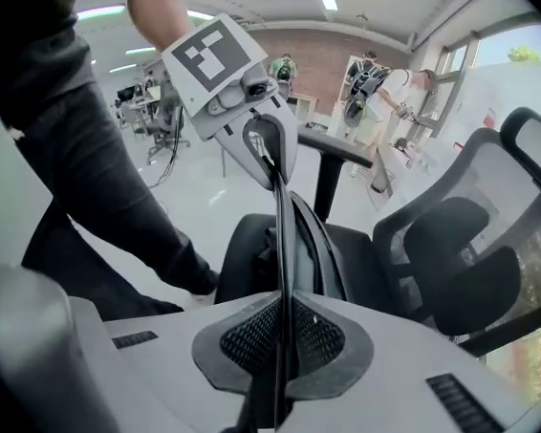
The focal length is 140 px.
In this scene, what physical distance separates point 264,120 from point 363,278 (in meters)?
0.421

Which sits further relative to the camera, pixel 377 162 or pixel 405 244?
pixel 377 162

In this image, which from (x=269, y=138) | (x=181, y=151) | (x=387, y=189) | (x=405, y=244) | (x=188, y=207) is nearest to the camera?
(x=269, y=138)

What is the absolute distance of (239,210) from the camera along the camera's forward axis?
1.138 m

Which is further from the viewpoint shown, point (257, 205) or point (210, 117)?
point (257, 205)

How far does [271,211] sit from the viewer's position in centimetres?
115.1

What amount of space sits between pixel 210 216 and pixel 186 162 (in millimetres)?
994

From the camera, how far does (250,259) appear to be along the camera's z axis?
320mm

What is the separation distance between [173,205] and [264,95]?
1325mm

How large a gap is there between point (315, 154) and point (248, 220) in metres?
1.992

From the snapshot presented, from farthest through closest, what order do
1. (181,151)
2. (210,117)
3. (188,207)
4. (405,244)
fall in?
(181,151)
(188,207)
(405,244)
(210,117)

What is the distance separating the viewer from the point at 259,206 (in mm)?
1177

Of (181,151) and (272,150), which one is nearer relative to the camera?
(272,150)

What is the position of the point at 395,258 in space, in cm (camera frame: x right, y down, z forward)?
(36.0, 12.1, 32.1)

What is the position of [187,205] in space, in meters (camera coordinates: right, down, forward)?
(-0.705, -0.100, 1.159)

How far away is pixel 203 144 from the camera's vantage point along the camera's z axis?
6.339ft

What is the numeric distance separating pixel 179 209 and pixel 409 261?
1.433 m

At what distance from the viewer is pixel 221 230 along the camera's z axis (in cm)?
100.8

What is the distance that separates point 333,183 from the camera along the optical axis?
35.3cm

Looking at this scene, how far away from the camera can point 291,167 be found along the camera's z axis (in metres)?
0.182

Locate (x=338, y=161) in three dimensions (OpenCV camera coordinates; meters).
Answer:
(0.159, -0.133, 0.308)

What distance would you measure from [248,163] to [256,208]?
3.276ft

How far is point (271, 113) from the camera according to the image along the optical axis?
14.5 cm
